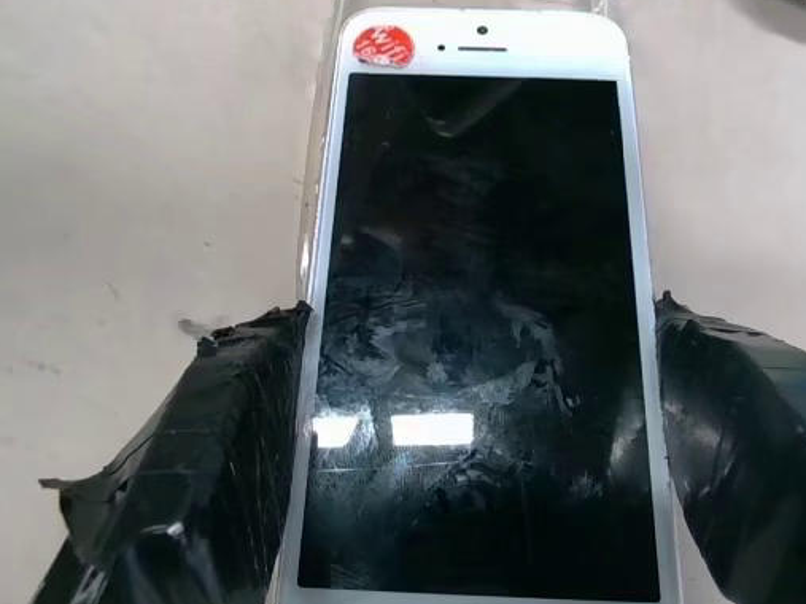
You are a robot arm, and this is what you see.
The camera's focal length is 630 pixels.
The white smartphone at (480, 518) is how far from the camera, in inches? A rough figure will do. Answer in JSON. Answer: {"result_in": 3}
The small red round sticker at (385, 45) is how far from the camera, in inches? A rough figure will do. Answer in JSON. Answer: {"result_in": 4}
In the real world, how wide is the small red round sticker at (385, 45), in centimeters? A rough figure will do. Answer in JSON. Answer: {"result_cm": 1}
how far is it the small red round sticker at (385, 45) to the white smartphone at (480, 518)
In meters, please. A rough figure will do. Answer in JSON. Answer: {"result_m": 0.08}
